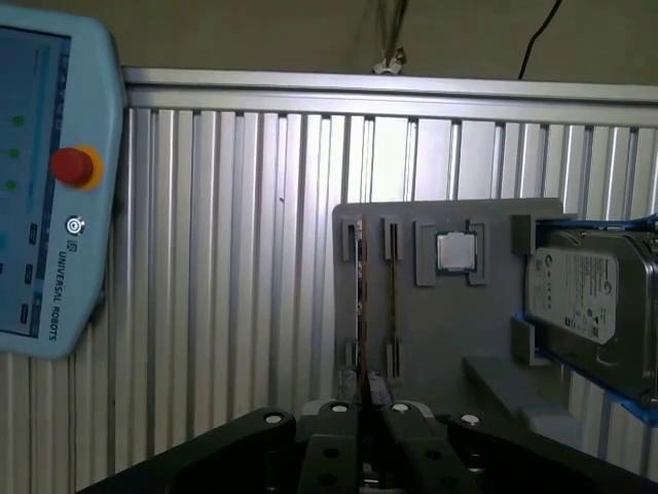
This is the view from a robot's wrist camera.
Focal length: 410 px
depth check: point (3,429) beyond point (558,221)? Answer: Yes.
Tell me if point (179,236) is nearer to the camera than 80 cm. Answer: Yes.
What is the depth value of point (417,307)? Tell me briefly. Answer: Roughly 37 cm from the viewpoint.
